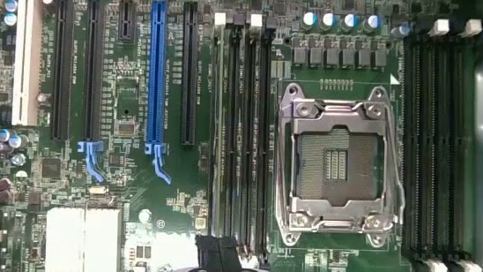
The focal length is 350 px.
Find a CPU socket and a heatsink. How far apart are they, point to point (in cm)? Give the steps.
CPU socket: pixel (337, 170), depth ≈ 22.0 cm
Heatsink: pixel (82, 236), depth ≈ 21.3 cm
Offset across the image ≈ 16.5 cm
Depth offset = 22.0 - 21.3 = 0.7 cm
Total distance = √(offset across the image² + depth offset²) = √(16.5² + 0.7²) = 16.5 cm
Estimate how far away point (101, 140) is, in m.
0.222
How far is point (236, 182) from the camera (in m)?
0.220
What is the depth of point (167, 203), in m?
0.221
